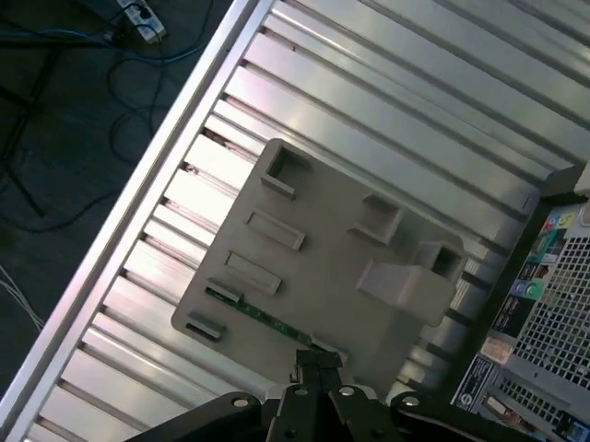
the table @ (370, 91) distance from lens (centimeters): 36.6
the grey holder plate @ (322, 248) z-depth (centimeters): 34.9
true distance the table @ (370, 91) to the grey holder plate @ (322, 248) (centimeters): 16.5
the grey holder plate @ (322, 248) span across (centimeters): 21.8
